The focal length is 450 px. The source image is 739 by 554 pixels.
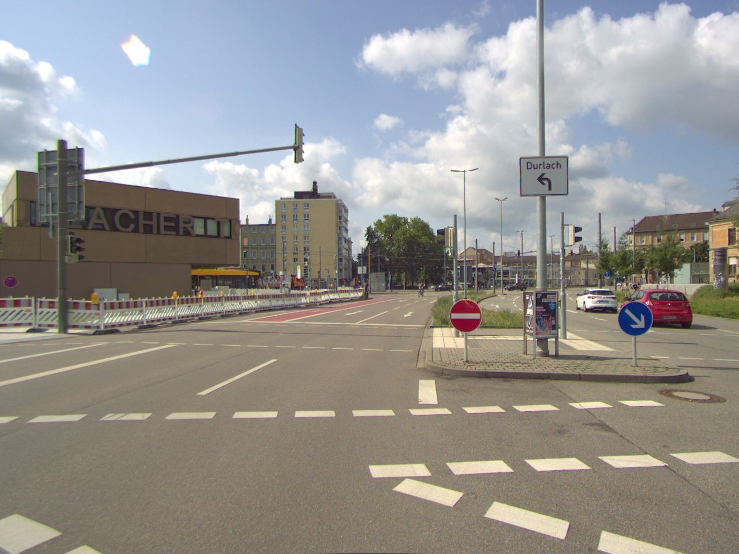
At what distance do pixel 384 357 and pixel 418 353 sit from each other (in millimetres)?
928

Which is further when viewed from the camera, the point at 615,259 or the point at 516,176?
the point at 615,259

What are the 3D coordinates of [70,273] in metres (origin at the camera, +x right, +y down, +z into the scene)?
(-17.20, -0.22, 26.41)

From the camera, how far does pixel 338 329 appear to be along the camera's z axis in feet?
47.5

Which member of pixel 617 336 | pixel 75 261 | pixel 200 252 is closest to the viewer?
pixel 617 336

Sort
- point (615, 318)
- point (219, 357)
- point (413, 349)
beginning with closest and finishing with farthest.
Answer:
1. point (615, 318)
2. point (219, 357)
3. point (413, 349)

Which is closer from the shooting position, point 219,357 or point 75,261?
point 219,357

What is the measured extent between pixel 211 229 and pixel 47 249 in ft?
31.7

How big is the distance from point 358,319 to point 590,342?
9577 mm

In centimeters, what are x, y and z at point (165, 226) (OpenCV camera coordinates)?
(-1348, -320, 3023)

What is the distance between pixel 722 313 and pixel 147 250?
106 feet

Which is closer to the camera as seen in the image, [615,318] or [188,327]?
[615,318]

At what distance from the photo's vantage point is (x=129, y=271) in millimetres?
28466

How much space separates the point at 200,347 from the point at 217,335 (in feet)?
8.09

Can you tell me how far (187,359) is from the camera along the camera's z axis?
8.56 metres

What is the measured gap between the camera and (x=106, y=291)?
2712cm

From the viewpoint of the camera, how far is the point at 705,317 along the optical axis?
2086cm

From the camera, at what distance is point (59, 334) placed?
14345 mm

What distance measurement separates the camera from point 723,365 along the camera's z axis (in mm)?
8432

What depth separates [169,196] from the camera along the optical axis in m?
30.2

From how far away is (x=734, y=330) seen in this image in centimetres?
1509

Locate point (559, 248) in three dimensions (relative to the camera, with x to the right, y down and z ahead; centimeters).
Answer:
(546, -78, 1304)

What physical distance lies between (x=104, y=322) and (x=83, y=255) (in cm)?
1374
